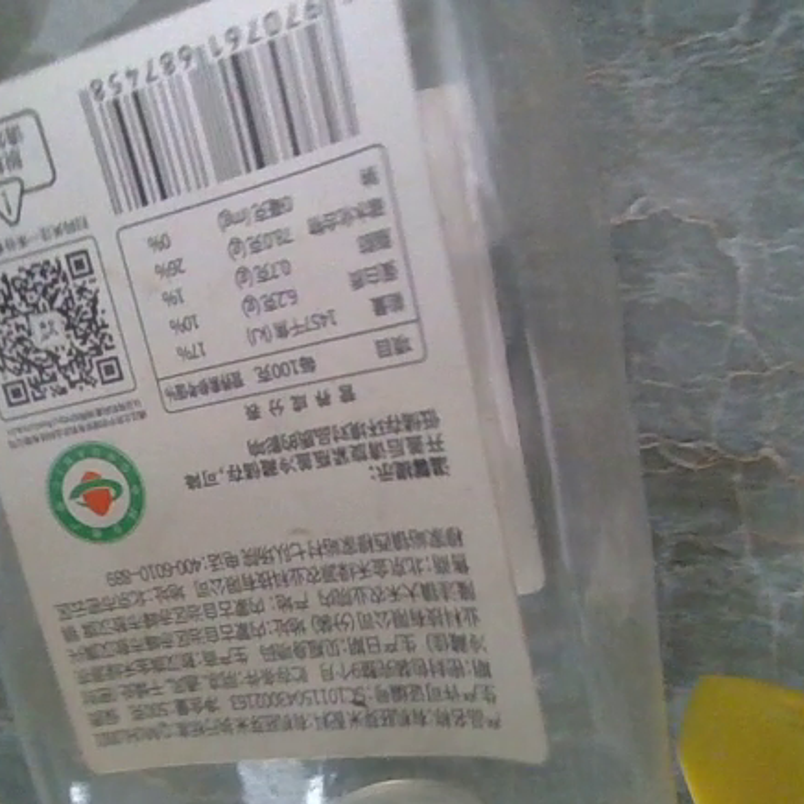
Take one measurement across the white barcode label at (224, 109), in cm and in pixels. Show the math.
True span ≈ 2.4 cm
Edges: (202, 45), (247, 174)
Apparent span = √((247 − 202)² + (174 − 45)²) = 137 px
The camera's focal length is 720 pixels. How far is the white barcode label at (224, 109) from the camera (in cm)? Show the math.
Distance from the camera = focal length × true span / apparent span = 720 × 2.4 / 137 = 12.6 cm
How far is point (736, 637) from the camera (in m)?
0.120
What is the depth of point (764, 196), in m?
0.107
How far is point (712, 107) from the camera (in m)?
0.107
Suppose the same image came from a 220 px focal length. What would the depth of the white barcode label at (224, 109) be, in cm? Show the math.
Distance from the camera = focal length × true span / apparent span = 220 × 2.4 / 137 = 3.9 cm
